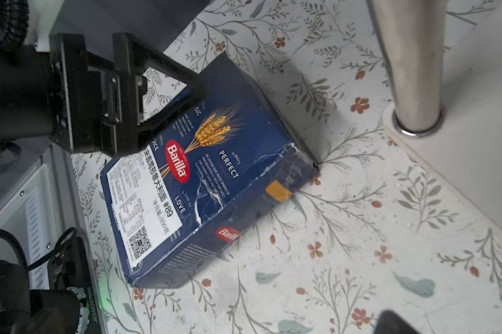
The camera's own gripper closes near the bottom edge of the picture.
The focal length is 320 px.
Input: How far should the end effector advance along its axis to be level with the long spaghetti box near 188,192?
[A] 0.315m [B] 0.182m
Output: [B]
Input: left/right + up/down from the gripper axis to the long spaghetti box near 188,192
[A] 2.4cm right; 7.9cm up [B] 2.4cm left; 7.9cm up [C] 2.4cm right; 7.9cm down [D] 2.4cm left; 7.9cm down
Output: [D]
